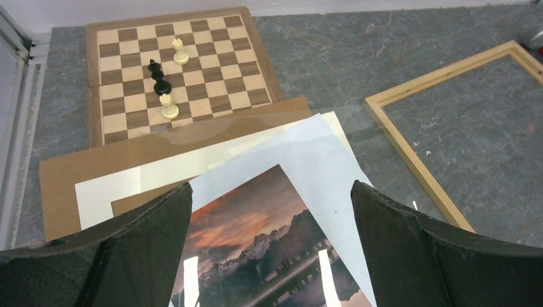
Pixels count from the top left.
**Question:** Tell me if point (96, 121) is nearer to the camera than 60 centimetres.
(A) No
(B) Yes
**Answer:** (B) Yes

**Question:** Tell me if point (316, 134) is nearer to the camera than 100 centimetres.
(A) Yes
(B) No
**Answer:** (A) Yes

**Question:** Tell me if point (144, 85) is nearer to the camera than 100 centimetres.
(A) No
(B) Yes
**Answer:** (B) Yes

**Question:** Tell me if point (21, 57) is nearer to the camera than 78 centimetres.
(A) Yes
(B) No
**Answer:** (A) Yes

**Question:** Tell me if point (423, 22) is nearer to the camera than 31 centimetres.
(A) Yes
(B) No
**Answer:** (B) No

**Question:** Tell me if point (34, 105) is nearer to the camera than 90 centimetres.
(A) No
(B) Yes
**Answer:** (B) Yes

